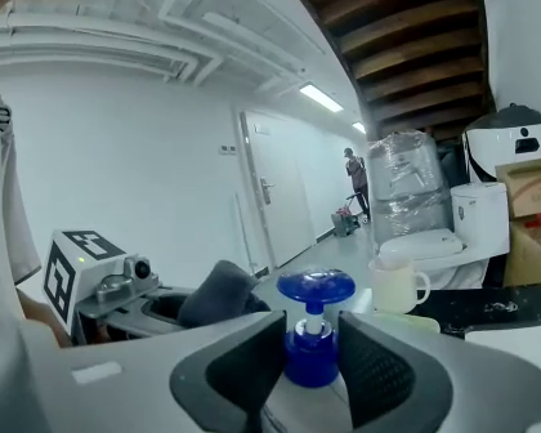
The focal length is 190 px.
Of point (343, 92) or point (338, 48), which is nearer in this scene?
point (338, 48)

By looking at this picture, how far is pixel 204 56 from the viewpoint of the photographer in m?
1.560

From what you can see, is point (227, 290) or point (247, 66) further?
point (247, 66)

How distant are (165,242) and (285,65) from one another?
7.319 feet

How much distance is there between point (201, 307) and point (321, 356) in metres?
0.087

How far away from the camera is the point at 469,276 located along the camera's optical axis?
662 mm

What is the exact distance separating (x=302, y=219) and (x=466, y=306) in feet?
8.523

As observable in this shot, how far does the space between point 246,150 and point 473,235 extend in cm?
223.2

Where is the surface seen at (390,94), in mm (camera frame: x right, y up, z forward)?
(1077, 1175, 1423)

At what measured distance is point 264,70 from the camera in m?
2.082

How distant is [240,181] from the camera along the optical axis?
2.177 meters

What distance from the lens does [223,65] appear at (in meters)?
1.921

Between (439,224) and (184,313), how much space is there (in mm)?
1361

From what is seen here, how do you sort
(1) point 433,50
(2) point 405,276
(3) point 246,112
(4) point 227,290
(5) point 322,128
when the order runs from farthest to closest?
(5) point 322,128 → (3) point 246,112 → (1) point 433,50 → (2) point 405,276 → (4) point 227,290

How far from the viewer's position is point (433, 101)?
1287mm

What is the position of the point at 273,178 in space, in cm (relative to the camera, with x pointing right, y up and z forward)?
(3.3, 48.4, 248.3)

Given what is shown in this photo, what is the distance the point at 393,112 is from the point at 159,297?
224.7 centimetres

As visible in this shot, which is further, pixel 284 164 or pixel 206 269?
pixel 284 164

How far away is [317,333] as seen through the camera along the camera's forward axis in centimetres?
9.2

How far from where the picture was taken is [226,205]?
2018 mm

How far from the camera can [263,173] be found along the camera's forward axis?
7.779 ft

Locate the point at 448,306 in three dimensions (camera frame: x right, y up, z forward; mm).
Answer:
(306, -165, 235)

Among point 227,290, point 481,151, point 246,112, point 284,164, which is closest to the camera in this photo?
point 227,290
